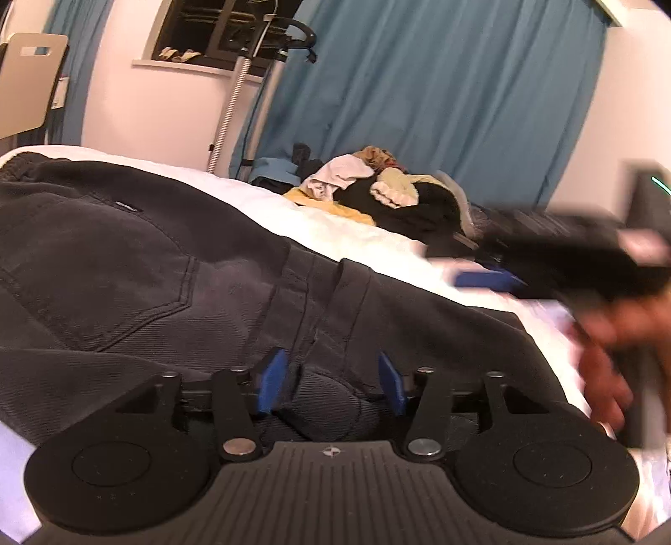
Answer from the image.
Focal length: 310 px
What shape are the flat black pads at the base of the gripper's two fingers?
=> Round, like discs
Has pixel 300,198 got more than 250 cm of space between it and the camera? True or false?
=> false
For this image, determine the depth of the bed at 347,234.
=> 42.0 cm
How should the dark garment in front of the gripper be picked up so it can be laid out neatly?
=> Grip it gently by its edges and lift slowly so the fabric doesn't bunch up.
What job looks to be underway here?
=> Someone seems to be using hand-held grippers to handle clothes on a bed, perhaps to fold them.
